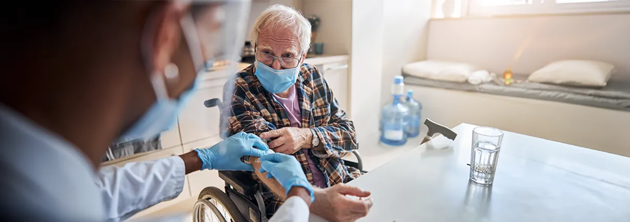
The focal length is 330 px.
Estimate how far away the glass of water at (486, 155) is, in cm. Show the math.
Endpoints: (489, 127), (477, 183)
Actual size ≈ 16.0 cm
Apparent size = √((489 - 477)² + (183 - 127)²) = 57 px
Distance from the camera = focal length · actual size / apparent size = 330 · 16.0 / 57 = 92.6 cm
